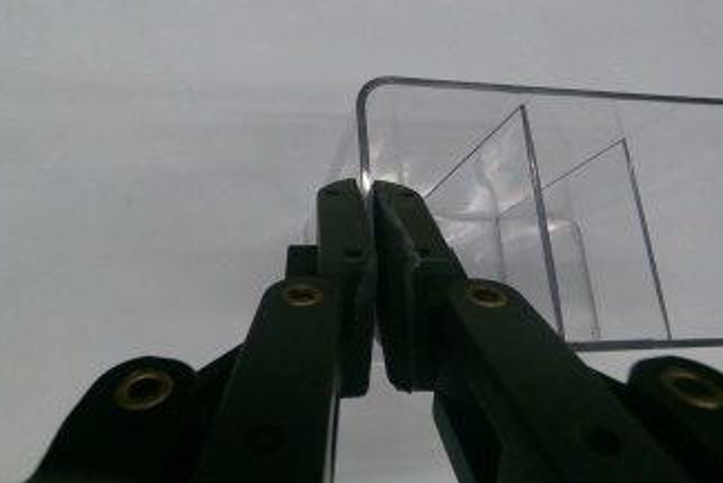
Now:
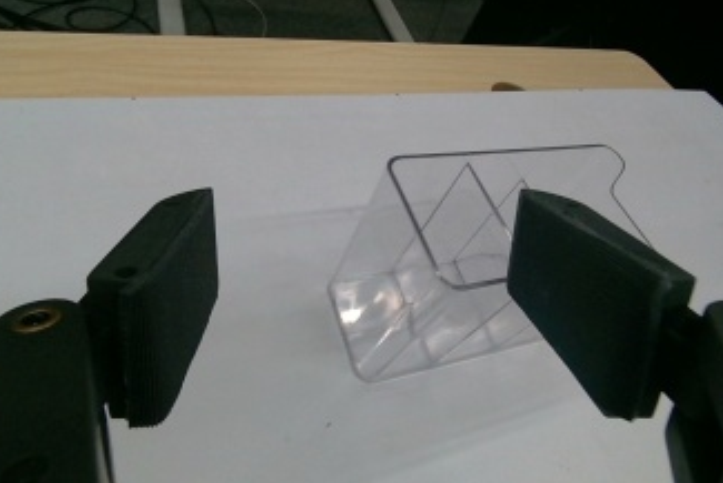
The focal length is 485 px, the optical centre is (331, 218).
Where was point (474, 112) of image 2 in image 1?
[634, 12]
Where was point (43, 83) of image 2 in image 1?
out of view
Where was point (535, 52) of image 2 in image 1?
out of view
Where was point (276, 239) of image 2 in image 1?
[293, 172]
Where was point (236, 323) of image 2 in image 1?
[214, 284]
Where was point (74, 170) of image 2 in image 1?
[48, 36]
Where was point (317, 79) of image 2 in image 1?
out of view
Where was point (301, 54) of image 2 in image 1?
out of view
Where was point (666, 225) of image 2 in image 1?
out of view
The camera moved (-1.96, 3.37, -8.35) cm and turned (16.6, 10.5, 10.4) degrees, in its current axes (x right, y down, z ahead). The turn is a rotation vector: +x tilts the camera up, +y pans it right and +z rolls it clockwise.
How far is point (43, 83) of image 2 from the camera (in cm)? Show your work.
In image 1: out of view, so can't triangulate
Estimated depth ~ 33.4 cm
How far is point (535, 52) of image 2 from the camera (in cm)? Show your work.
In image 1: out of view, so can't triangulate
Estimated depth ~ 52.8 cm
